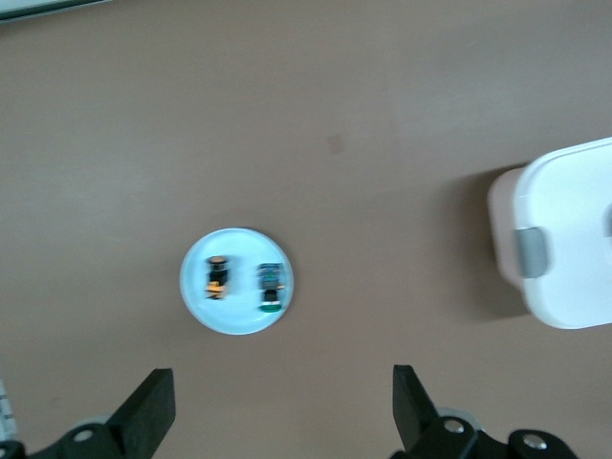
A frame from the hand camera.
Find the distance between the light blue plate and the camera.
1. 129 cm
2. 16 cm
3. 65 cm
4. 33 cm
-> 3
How wide should I open the fingers to get around the light blue plate?
1. 33 cm
2. 19 cm
-> 2
